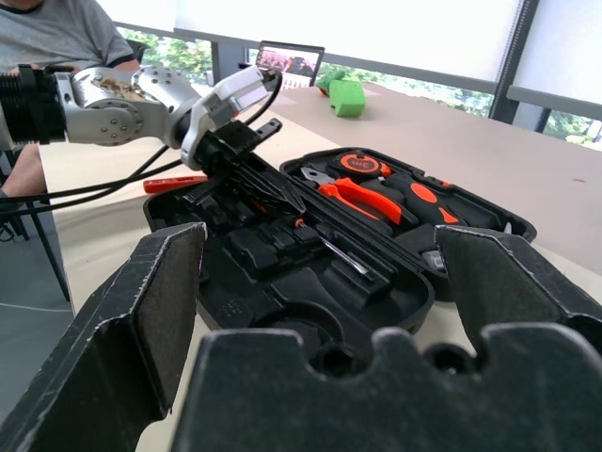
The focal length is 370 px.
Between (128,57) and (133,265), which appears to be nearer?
(133,265)

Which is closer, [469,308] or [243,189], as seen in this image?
[469,308]

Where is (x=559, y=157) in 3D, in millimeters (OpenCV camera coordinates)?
(403, -100, 565)

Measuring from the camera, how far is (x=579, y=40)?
711mm

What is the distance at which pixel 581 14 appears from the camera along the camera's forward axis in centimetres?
70.0

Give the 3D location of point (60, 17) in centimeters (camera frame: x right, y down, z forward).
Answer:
(-64.7, -56.3, 101.1)

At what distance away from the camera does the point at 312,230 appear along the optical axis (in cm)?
31.7

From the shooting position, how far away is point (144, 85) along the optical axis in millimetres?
325

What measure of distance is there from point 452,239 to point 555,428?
57mm

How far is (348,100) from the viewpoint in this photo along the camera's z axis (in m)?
0.669

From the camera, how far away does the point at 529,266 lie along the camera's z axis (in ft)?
0.218

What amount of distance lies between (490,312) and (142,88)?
333 mm

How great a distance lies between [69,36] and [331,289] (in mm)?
1163

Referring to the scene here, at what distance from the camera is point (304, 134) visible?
600 millimetres

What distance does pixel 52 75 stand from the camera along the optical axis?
303 mm

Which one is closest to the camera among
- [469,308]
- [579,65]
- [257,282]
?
[469,308]

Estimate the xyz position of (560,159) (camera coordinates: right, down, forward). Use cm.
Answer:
(39.9, -9.5, 55.6)

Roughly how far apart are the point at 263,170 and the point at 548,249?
0.918 feet

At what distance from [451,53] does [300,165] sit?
674 mm

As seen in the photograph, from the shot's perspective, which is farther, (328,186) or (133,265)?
(328,186)

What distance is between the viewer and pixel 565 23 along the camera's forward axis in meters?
0.721

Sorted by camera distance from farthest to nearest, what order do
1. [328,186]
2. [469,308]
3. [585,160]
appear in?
[585,160] > [328,186] > [469,308]

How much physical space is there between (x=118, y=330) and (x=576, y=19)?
95.2cm
